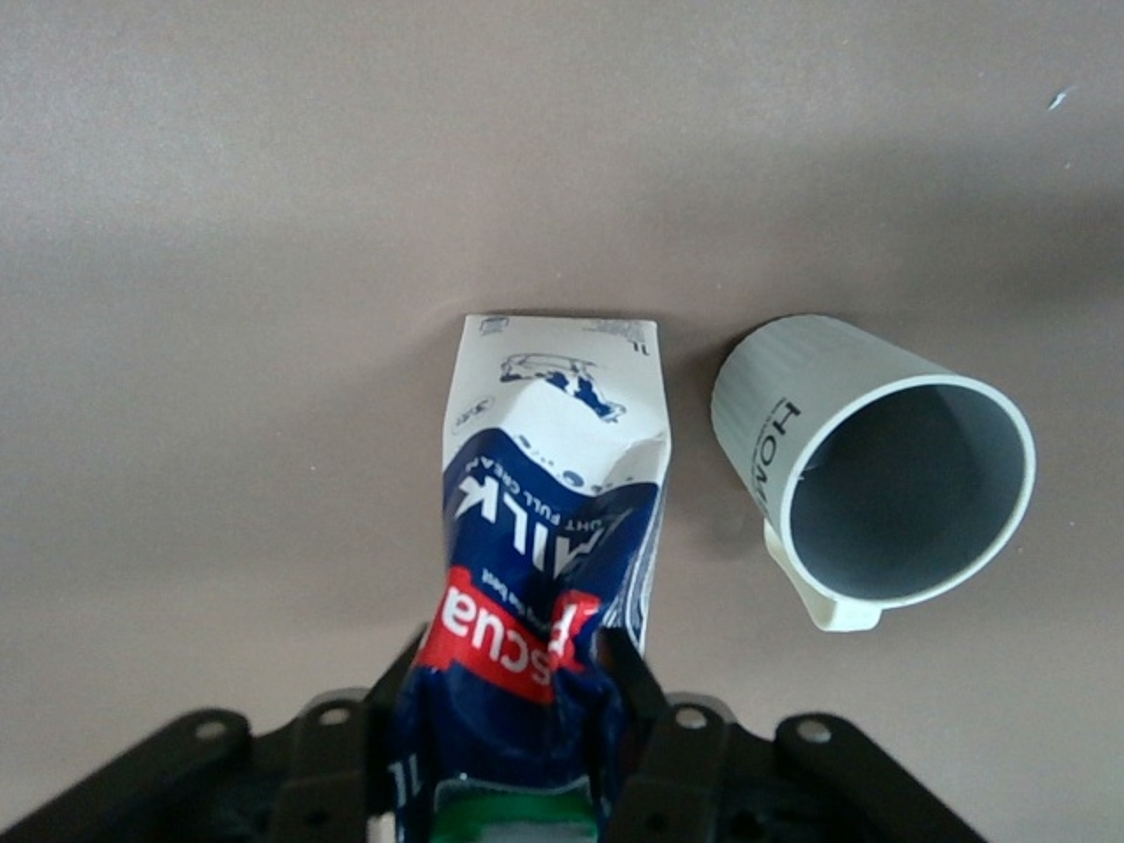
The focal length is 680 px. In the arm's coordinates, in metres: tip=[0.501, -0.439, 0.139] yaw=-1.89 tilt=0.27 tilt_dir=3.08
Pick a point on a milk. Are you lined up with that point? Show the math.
Milk: at (548, 527)
Going straight down, the gripper lands at: (520, 459)
Error right in the image ≈ 0.007 m
Error up in the image ≈ 0.040 m (measured in the arm's xy plane; from this camera angle, the point appears below the landing spot)
Image right, in the arm's axes = (cos(yaw), sin(yaw)) = (cos(-1.89), sin(-1.89)) = (-0.314, -0.949)
Image up, in the arm's axes = (-sin(yaw), cos(yaw)) = (0.949, -0.314)
Move = error right × image right + error up × image up = 0.007 × (-0.314, -0.949) + 0.040 × (0.949, -0.314) = (0.036, -0.019) m
Goal = tip + move = (0.501, -0.439) + (0.036, -0.019) = (0.537, -0.458) m
Length of the move = √(0.036² + (-0.019)²) = 0.041 m
Lined up (within 0.02 m)? 0.041 ≥ 0.02, so no
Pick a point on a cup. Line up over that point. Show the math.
Cup: at (873, 471)
Going straight down, the gripper lands at: (520, 459)
Error right in the image ≈ 0.142 m
Error up in the image ≈ 0.003 m
Image right, in the arm's axes = (cos(yaw), sin(yaw)) = (cos(-1.89), sin(-1.89)) = (-0.314, -0.949)
Image up, in the arm's axes = (-sin(yaw), cos(yaw)) = (0.949, -0.314)
Move = error right × image right + error up × image up = 0.142 × (-0.314, -0.949) + 0.003 × (0.949, -0.314) = (-0.042, -0.136) m
Goal = tip + move = (0.501, -0.439) + (-0.042, -0.136) = (0.459, -0.575) m
Length of the move = √((-0.042)² + (-0.136)²) = 0.142 m
Lined up already (within 0.02 m)? 0.142 ≥ 0.02, so no
